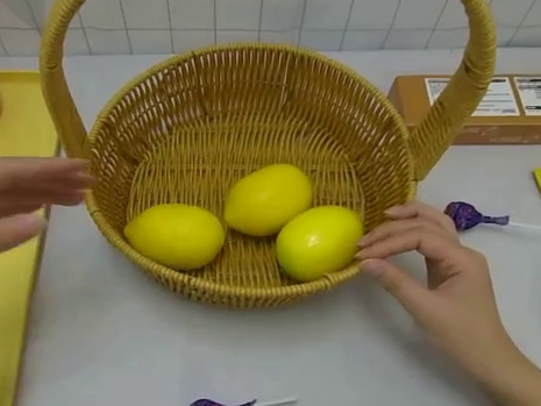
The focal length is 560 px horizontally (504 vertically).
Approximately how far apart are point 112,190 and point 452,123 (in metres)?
0.274

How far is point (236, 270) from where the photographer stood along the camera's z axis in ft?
1.443

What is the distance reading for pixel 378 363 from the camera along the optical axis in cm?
41.6

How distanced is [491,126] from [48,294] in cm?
41.8

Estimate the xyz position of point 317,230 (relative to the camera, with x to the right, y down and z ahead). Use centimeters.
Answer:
(3.4, 2.3, 40.9)

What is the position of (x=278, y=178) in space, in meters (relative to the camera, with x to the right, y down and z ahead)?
(0.006, -0.022, 0.448)

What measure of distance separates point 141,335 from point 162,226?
0.099m

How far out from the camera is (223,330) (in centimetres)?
42.6

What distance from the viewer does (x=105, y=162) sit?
17.75 inches

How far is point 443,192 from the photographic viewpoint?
0.501 meters

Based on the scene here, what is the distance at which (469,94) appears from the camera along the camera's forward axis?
1.129ft

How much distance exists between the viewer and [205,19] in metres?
0.561

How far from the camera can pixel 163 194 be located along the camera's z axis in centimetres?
48.4

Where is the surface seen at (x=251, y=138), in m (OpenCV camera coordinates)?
(-0.018, -0.066, 0.522)

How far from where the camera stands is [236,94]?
1.706ft
